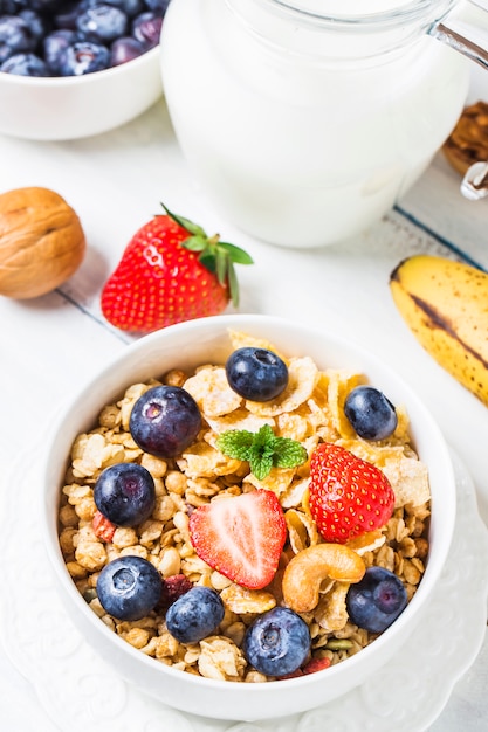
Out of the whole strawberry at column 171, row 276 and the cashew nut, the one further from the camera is the whole strawberry.
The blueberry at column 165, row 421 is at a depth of 0.442 metres.
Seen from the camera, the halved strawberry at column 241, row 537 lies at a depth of 0.430 metres.
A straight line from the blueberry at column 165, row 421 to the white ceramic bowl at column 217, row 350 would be 0.044 metres long.
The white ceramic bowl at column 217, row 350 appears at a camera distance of 0.478 metres.
